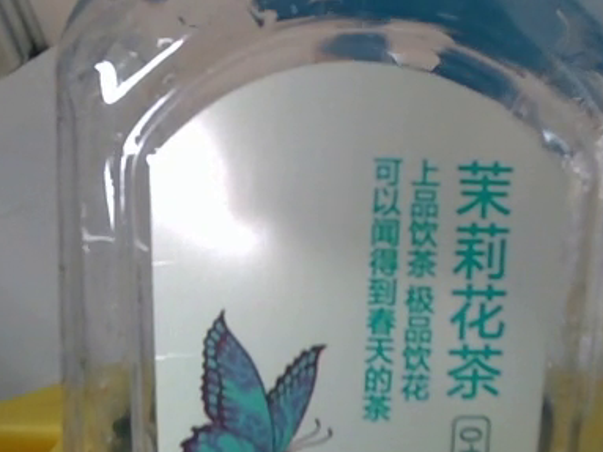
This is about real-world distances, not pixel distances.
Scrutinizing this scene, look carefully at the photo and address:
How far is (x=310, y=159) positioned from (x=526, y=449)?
1.21 inches

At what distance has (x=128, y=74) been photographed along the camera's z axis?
2.29 inches

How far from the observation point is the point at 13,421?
0.072 metres

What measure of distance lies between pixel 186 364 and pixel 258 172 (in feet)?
0.059

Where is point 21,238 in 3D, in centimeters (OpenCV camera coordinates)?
(-25.7, 1.1, 57.8)

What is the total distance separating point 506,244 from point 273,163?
2.1cm

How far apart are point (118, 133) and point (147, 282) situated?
14 millimetres

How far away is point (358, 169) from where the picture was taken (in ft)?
0.171

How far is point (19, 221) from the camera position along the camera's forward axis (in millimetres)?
591

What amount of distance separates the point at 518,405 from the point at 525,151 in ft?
0.071

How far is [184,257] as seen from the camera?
5.5 cm

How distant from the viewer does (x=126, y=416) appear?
5.9cm

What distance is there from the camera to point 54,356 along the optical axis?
0.494 metres

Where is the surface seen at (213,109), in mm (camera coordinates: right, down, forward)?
(-8, -10, 54)

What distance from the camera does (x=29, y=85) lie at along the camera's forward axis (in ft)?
2.409

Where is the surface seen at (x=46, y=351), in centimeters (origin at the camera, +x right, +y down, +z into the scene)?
(-19.9, 9.7, 49.8)

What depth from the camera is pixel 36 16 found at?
79.4 centimetres
